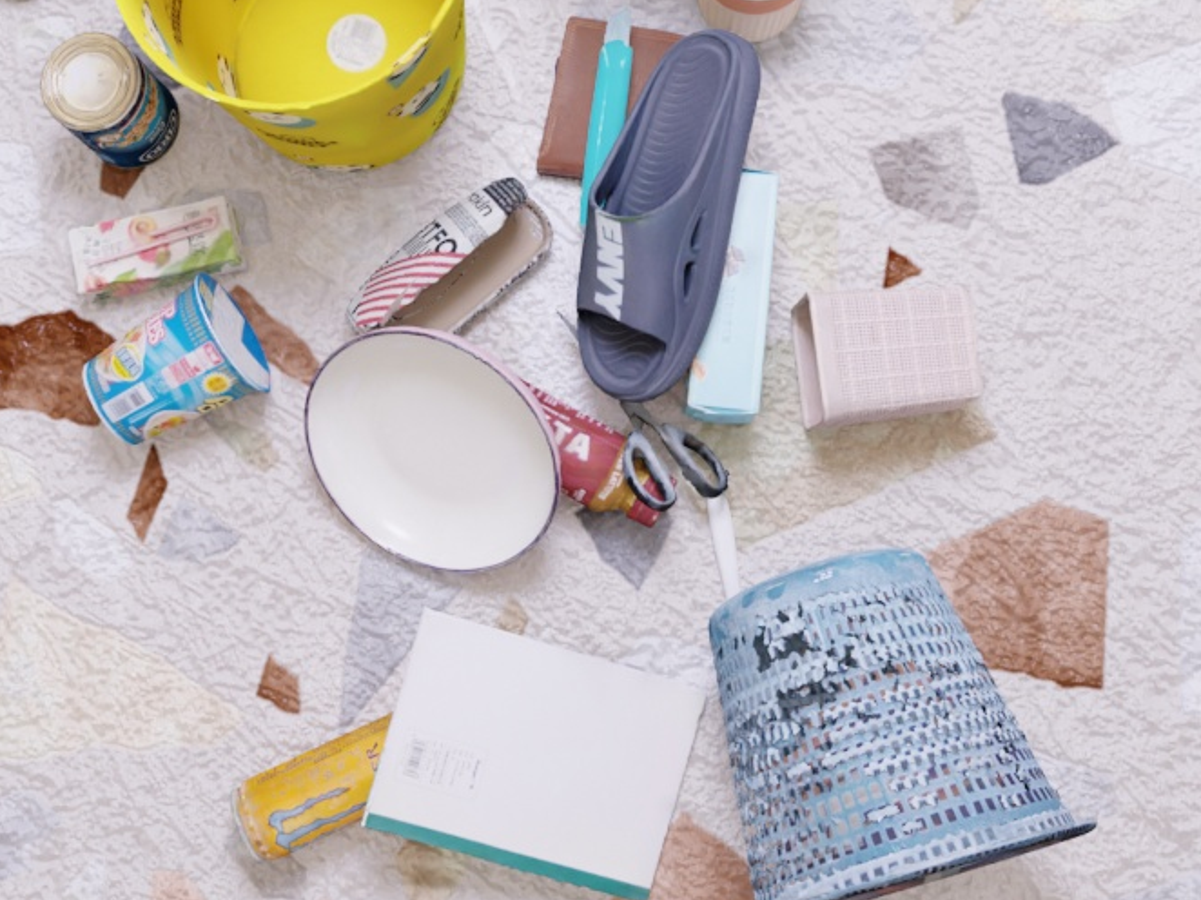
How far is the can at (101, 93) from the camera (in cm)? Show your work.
Edge pixels: (53, 50), (167, 151)
Real span across the view ≈ 11.3 cm
Span in pixels = √((167 − 53)² + (151 − 50)²) = 152 px
Focal length ≈ 1660 px
Distance from the camera = focal length × real span / span in pixels = 1660 × 11.3 / 152 = 123.4 cm
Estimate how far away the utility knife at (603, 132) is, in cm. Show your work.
Edge pixels: (611, 16), (584, 223)
Real span across the view ≈ 15.1 cm
Span in pixels = √((611 − 584)² + (223 − 16)²) = 209 px
Distance from the camera = focal length × real span / span in pixels = 1660 × 15.1 / 209 = 119.9 cm
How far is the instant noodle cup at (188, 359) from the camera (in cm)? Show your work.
Edge pixels: (100, 419), (249, 322)
Real span across the view ≈ 12.8 cm
Span in pixels = √((249 − 100)² + (419 − 322)²) = 178 px
Distance from the camera = focal length × real span / span in pixels = 1660 × 12.8 / 178 = 119.4 cm
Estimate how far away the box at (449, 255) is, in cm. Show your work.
Edge pixels: (353, 330), (527, 192)
Real span across the view ≈ 16.2 cm
Span in pixels = √((527 − 353)² + (330 − 192)²) = 222 px
Distance from the camera = focal length × real span / span in pixels = 1660 × 16.2 / 222 = 121.1 cm
